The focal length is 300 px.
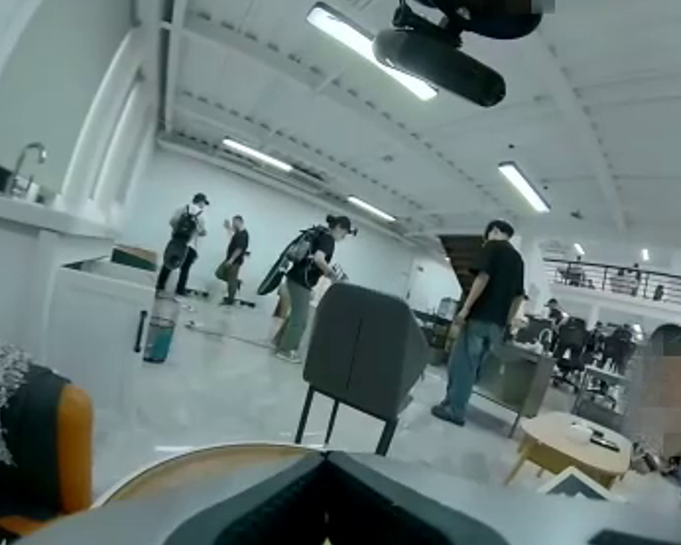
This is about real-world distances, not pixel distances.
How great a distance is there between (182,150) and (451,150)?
4.04 meters

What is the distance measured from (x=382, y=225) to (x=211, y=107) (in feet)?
10.61

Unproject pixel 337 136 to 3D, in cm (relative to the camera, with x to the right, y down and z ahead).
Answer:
(-2.4, -192.8, 404.7)

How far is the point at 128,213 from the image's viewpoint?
3864 millimetres

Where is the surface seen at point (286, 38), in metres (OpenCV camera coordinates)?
(-0.458, -2.198, 2.375)

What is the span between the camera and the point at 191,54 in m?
2.69

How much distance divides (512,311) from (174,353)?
2.68m

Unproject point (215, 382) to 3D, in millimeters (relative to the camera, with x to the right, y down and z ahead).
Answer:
(-797, 700, 1699)

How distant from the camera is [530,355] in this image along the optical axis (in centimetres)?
224.7

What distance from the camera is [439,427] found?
6.564 ft

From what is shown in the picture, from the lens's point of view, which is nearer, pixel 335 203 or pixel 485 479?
pixel 485 479

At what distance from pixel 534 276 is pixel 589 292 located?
3.620 ft

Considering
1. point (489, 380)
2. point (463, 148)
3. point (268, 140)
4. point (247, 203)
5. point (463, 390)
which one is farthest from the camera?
point (247, 203)

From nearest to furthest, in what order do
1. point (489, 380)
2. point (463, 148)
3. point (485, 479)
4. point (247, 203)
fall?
point (485, 479) → point (489, 380) → point (463, 148) → point (247, 203)

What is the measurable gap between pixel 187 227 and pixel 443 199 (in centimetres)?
417.0

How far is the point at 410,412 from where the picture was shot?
220.9cm

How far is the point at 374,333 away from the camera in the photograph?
0.95 m

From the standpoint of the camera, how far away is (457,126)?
3.08m

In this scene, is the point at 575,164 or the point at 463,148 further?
the point at 463,148

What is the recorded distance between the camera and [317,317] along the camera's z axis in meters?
1.04

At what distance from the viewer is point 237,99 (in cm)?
356.3

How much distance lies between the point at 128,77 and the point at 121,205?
6.562 feet

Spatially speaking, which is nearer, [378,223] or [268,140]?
[268,140]
